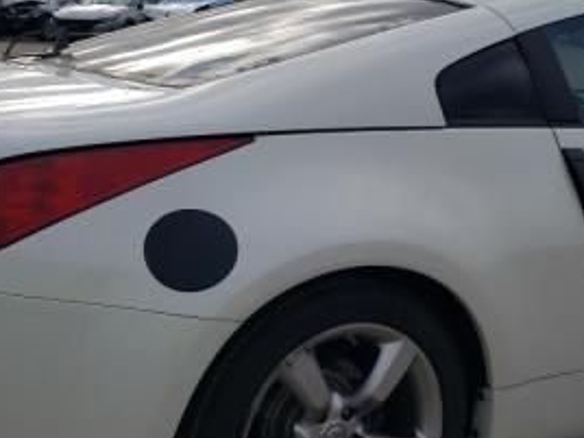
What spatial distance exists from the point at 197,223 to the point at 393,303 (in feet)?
1.72

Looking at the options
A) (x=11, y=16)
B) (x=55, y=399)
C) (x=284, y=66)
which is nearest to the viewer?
(x=55, y=399)

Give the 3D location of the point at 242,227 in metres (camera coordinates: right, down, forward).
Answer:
(-0.10, 0.02, 2.47)

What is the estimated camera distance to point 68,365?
238cm

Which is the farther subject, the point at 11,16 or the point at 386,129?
the point at 11,16

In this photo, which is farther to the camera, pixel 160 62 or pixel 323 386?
pixel 160 62

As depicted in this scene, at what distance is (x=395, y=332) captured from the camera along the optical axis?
8.82 feet

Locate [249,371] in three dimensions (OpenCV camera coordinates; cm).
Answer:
(-9, 33, 251)

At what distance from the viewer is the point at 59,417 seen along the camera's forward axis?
7.87 ft

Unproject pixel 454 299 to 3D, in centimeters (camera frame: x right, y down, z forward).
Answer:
(40, 20, 276)

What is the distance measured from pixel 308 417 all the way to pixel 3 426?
693 mm

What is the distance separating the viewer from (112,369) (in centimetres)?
239

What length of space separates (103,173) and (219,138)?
0.27 metres

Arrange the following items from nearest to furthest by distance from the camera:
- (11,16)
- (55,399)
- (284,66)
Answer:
1. (55,399)
2. (284,66)
3. (11,16)

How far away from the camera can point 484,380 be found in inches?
114

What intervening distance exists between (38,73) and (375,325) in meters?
1.40

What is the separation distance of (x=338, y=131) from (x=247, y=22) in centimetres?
99

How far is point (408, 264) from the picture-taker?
2.63 meters

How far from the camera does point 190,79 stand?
2.96m

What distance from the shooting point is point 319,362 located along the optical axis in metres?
2.74

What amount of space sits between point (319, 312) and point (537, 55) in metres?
1.01

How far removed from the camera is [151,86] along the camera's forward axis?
118 inches

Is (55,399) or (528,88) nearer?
(55,399)
